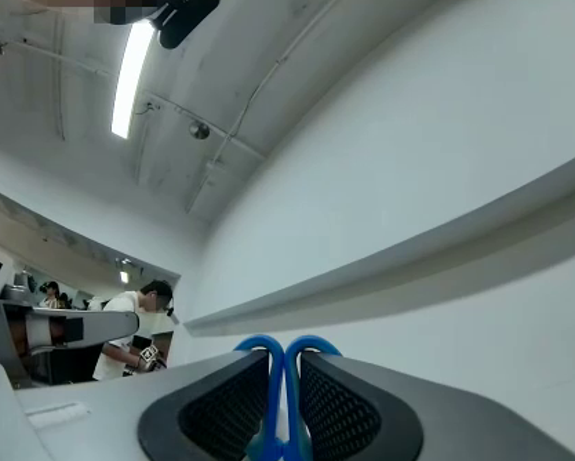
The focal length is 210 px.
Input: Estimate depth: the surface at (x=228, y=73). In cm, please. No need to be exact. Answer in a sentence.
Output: Looking through the camera, the surface at (x=228, y=73) is about 166 cm away.
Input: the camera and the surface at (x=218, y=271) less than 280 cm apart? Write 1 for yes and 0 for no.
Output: 1
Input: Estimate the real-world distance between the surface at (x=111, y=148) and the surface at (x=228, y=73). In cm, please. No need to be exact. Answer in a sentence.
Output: distance from the surface at (x=111, y=148) to the surface at (x=228, y=73) is roughly 223 cm
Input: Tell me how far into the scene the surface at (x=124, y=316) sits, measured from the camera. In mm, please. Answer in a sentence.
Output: The surface at (x=124, y=316) is at a depth of 167 mm.
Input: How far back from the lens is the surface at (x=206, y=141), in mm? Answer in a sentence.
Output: The surface at (x=206, y=141) appears at a camera distance of 2213 mm.
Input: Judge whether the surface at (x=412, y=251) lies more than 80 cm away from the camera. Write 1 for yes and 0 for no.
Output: 0
